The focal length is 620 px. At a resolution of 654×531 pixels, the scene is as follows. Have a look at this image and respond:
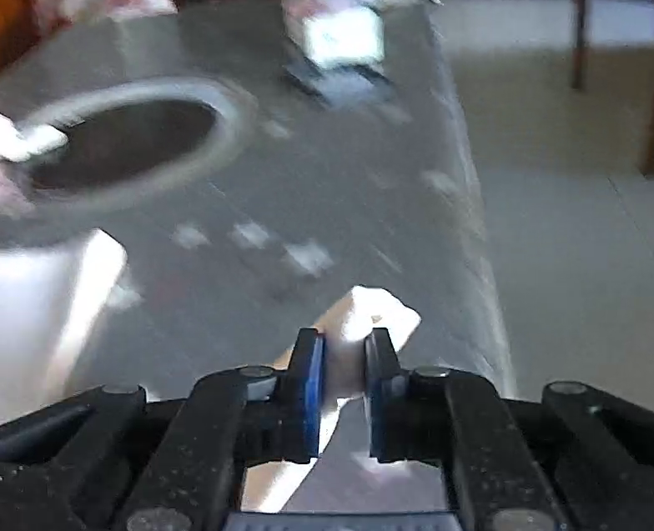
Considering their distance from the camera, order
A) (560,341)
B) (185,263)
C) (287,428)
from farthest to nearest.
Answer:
(560,341)
(185,263)
(287,428)

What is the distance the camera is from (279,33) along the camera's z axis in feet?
2.775

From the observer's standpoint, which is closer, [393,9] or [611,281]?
[393,9]

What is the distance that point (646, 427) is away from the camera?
7.5 cm

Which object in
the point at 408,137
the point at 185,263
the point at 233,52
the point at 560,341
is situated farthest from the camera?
the point at 560,341

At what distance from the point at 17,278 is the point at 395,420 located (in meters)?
0.378

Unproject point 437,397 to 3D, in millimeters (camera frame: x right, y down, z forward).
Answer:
(17, 21, 97)

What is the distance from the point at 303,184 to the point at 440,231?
123mm

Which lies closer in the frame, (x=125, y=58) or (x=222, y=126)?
(x=222, y=126)

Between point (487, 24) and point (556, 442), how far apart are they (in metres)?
3.391

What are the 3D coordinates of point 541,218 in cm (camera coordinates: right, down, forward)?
(57.6, -11.7, 159.5)

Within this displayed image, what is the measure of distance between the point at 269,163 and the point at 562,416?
0.452m

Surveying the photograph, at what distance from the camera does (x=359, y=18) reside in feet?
2.250

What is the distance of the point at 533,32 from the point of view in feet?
9.551

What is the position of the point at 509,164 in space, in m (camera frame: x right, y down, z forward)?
(0.564, -0.305, 1.845)

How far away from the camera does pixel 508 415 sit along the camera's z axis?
0.081 metres

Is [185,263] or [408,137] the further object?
[408,137]

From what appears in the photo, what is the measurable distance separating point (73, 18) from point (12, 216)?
3190mm

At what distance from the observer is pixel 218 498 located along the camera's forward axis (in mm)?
66

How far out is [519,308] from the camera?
1.326 m

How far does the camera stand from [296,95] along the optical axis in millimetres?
633

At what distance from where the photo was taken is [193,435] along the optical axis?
80mm

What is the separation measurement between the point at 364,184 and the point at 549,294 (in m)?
1.015
